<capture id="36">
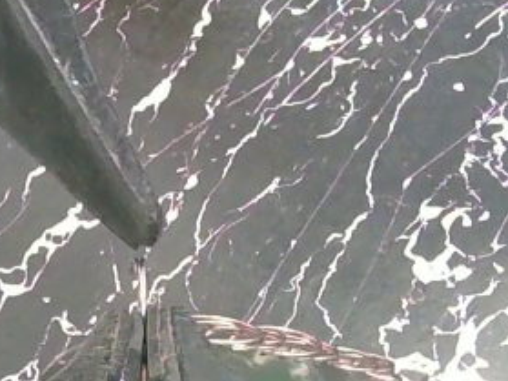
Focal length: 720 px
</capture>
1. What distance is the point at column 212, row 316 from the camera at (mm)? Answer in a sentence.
The camera is 349 millimetres from the point at column 212, row 316.
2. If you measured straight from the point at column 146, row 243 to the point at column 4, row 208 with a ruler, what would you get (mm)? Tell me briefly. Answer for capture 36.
Just about 283 millimetres.
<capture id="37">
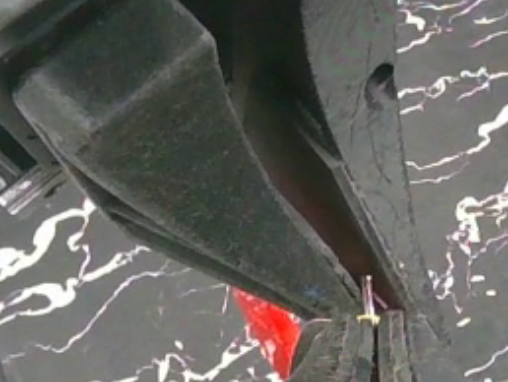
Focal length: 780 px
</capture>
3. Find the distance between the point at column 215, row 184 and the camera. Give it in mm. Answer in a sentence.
The depth is 121 millimetres.
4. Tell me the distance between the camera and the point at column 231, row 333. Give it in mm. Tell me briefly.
Roughly 445 millimetres.
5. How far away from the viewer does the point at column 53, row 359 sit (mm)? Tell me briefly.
Depth: 461 millimetres.
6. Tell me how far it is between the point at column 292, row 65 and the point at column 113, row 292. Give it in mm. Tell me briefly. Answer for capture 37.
Just about 375 millimetres.
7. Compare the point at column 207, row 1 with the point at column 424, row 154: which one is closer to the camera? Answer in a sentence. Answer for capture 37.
That would be the point at column 207, row 1.
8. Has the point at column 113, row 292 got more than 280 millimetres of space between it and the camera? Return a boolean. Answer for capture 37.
true
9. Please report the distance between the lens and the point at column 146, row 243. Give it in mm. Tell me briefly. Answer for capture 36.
Around 159 millimetres.
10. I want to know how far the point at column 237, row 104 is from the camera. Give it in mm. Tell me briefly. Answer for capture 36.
About 412 millimetres.
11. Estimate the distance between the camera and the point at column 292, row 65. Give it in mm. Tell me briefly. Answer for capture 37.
Approximately 122 millimetres.
